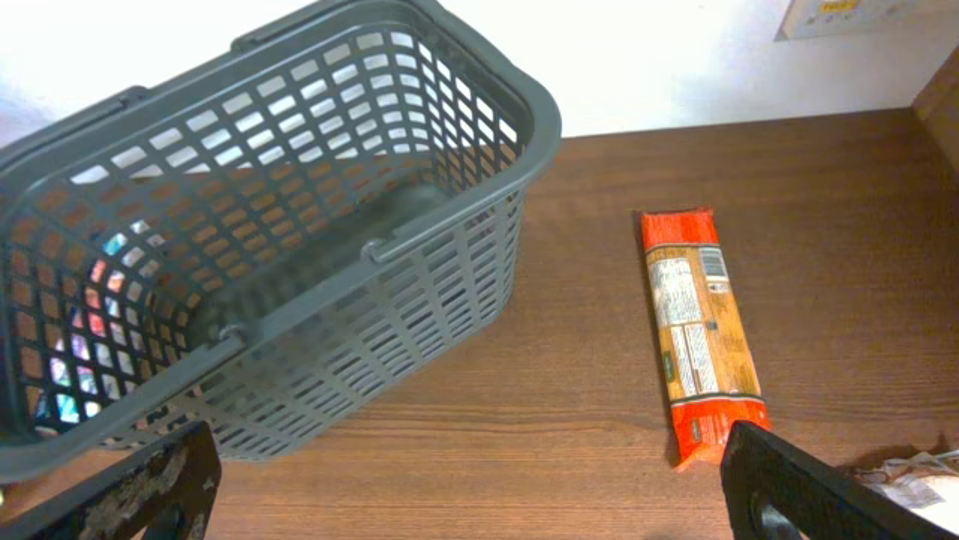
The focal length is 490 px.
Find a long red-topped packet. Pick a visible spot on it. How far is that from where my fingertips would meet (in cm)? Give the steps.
Where the fingertips would meet: at (474, 447), depth ≈ 9.5 cm
Long red-topped packet: at (705, 350), depth ≈ 49.4 cm
Forward = object depth − fingertip depth = 49.4 − 9.5 = 39.9 cm
Right of the fingertips ≈ 23.4 cm
Down from the fingertips ≈ 4.8 cm
Total distance = √(forward² + right² + down²) = √(39.9² + 23.4² + 4.8²) = 46.5 cm
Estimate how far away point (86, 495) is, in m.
0.064
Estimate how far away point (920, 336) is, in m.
0.510
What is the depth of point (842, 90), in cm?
65.0
